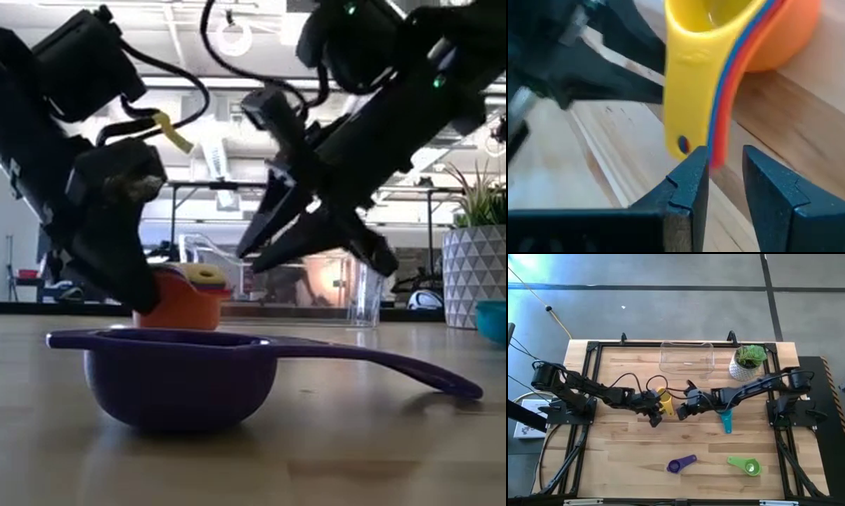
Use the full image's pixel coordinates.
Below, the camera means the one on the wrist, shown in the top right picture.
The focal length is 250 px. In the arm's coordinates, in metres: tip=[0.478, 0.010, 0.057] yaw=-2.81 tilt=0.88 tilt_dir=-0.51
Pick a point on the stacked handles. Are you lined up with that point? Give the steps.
Stacked handles: pixel (683, 145)
Where the gripper would land if it went straight down: (784, 162)
Offset right in the picture ~ -0.033 m
Offset up in the picture ~ 0.008 m
Picture right, in the arm's axes = (cos(yaw), sin(yaw)) = (cos(-2.81), sin(-2.81)) = (-0.946, -0.326)
Picture up, in the arm's axes = (-sin(yaw), cos(yaw)) = (0.326, -0.946)
Move = offset right * picture right + offset up * picture up = -0.033 * (-0.946, -0.326) + 0.008 * (0.326, -0.946) = (0.034, 0.003) m
New position = tip + move = (0.478, 0.010) + (0.034, 0.003) = (0.512, 0.013) m
Length of the move = sqrt(0.034**2 + 0.003**2) = 0.034 m
Lined up (within 0.02 m)? 0.034 >= 0.02, so no
